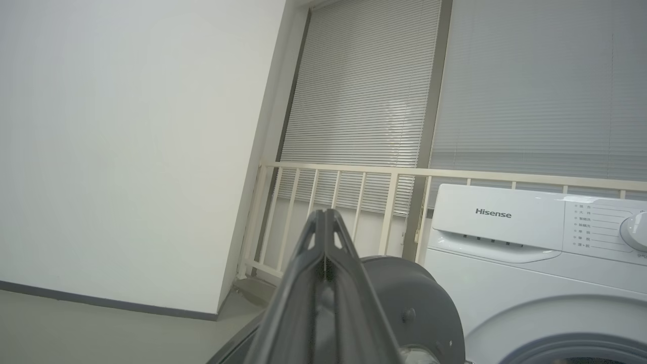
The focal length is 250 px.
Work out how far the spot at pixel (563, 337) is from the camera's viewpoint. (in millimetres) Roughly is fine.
~363mm
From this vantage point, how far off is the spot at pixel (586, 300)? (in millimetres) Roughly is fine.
~357mm
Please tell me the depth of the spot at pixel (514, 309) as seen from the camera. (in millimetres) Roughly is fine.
~408mm
